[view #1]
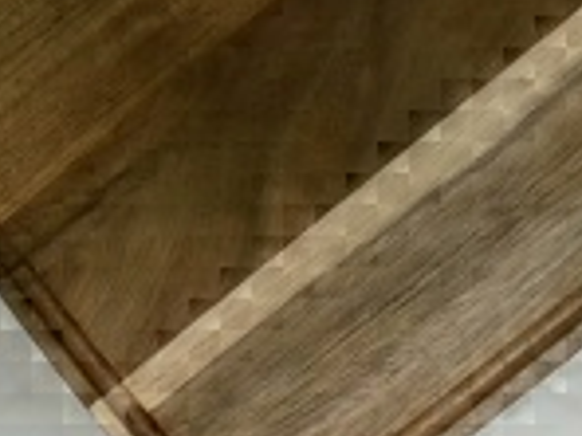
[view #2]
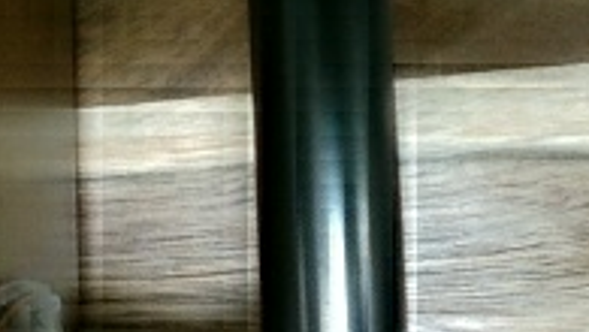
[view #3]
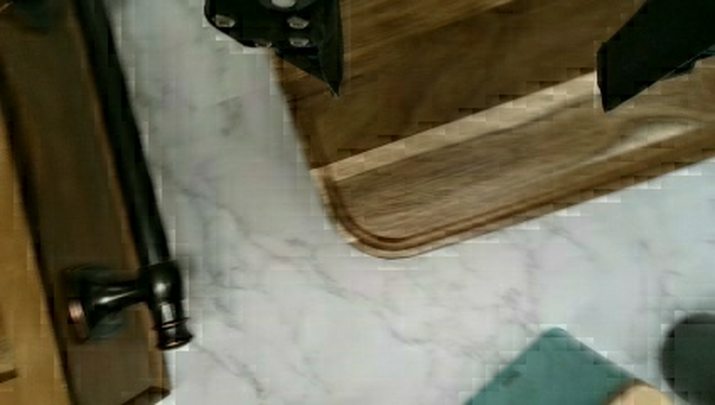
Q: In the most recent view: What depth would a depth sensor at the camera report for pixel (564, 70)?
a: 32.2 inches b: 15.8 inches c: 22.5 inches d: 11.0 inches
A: b: 15.8 inches
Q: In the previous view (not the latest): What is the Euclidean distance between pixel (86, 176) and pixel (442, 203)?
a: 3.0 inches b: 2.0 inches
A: a: 3.0 inches
